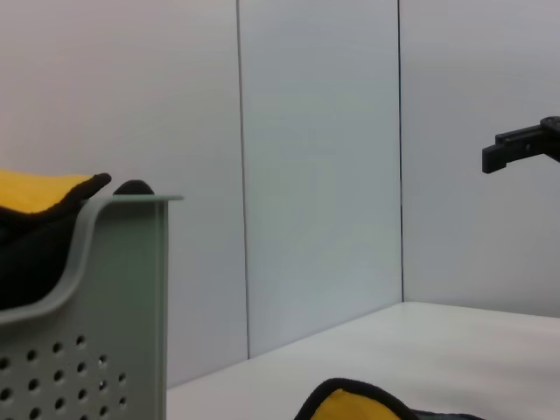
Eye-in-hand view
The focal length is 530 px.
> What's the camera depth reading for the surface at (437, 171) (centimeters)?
about 86.3 centimetres
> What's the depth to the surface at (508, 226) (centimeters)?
about 82.0 centimetres
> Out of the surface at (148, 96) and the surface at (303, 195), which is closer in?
the surface at (148, 96)
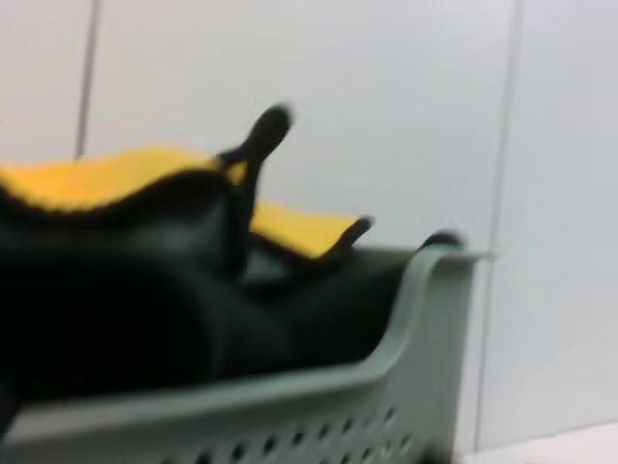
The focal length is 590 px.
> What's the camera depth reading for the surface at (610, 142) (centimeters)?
about 66.0 centimetres
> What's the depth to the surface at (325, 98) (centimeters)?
about 46.2 centimetres
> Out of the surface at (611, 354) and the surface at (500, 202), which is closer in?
the surface at (500, 202)
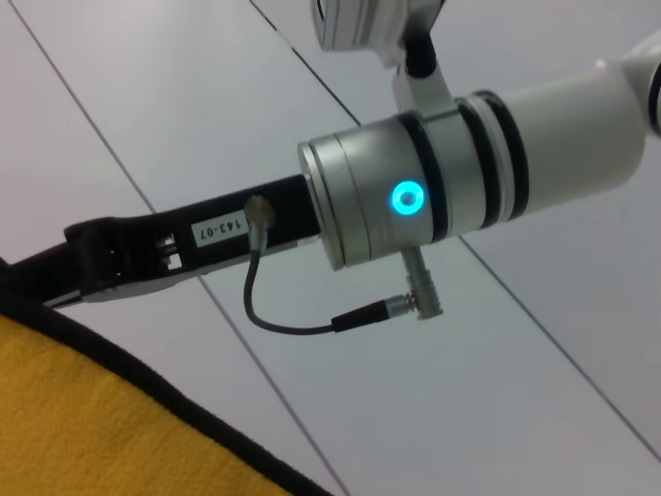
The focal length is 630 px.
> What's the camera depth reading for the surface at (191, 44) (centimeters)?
about 79.7 centimetres
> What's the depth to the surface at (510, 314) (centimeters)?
about 77.7 centimetres
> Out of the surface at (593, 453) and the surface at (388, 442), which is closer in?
the surface at (388, 442)
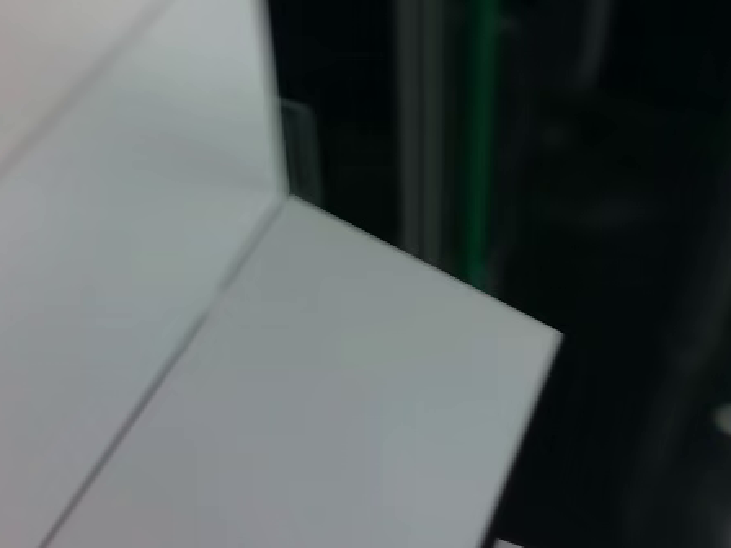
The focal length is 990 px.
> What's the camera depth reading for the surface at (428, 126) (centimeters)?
about 296.1 centimetres
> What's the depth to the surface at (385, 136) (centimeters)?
about 312.6 centimetres
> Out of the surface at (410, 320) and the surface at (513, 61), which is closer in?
the surface at (410, 320)
